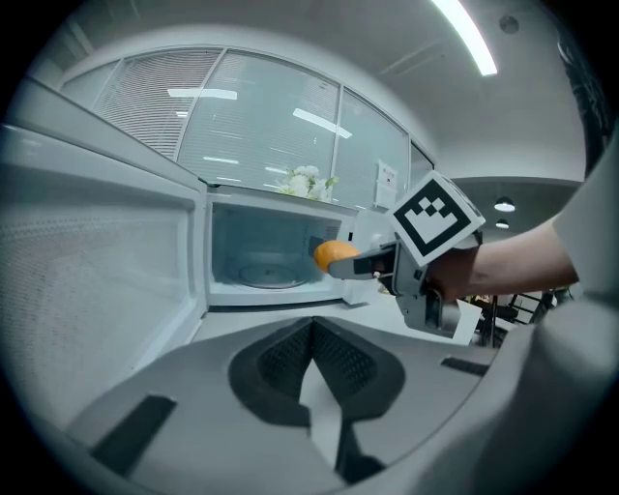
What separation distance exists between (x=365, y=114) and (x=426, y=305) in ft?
5.68

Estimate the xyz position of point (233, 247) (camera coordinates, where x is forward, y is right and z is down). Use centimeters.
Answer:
(49.3, -27.8, 0.1)

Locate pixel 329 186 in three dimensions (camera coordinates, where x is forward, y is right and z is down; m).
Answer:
(0.386, 0.052, -0.169)

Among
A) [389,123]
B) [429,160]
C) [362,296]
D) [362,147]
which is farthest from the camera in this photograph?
[429,160]

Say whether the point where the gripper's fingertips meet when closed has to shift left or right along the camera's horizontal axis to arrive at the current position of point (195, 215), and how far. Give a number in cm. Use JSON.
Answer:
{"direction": "left", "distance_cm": 18.0}

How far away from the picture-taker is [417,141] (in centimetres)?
150.5

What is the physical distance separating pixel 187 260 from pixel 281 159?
0.94m

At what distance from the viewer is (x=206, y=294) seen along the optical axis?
9.54 inches

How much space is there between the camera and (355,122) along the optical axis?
106.6 centimetres

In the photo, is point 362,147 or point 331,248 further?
point 362,147

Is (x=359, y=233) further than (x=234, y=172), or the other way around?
(x=234, y=172)

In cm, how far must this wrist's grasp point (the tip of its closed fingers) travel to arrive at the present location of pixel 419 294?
9.5

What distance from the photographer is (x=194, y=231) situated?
18.8 cm

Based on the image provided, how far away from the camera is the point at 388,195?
53.69 inches

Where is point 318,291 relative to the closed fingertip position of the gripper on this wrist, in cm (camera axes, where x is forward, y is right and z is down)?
(23.9, 1.2, 5.7)

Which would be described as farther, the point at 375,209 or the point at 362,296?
the point at 375,209

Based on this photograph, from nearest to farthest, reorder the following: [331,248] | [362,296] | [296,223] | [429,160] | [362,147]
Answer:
[331,248] < [362,296] < [296,223] < [362,147] < [429,160]

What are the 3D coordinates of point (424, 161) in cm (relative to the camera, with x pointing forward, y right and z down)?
(172.6, 174.6, -130.8)

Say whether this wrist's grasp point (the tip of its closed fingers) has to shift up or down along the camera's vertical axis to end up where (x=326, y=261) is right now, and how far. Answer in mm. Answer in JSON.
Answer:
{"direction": "up", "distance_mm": 30}

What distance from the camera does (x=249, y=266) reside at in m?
0.45

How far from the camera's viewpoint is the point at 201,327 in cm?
20.7

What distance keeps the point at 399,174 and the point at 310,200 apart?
5.466 feet

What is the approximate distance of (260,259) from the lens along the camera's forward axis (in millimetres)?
542

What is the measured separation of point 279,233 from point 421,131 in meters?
2.67

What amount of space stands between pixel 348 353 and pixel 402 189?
74.41 inches

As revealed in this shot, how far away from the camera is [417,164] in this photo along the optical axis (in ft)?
5.42

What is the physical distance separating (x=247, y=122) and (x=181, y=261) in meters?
1.05
